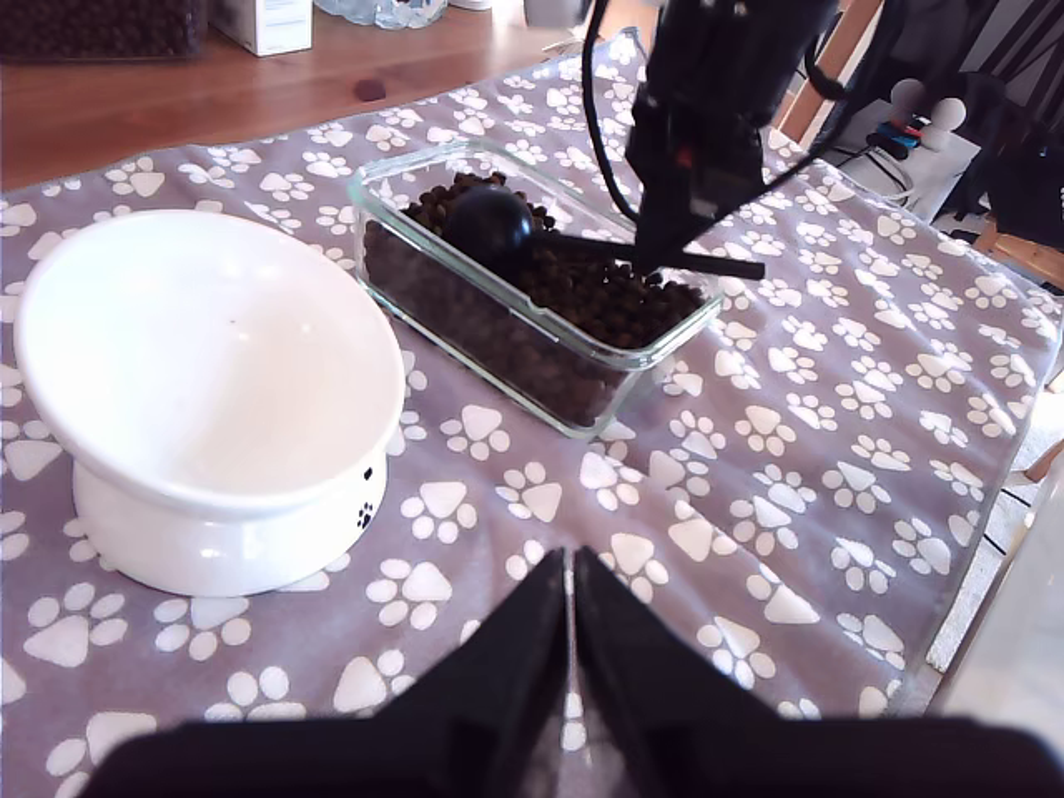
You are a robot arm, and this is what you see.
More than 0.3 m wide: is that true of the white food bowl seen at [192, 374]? nope
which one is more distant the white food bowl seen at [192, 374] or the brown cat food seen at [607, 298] the brown cat food
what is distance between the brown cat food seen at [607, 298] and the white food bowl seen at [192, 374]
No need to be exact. 21 cm
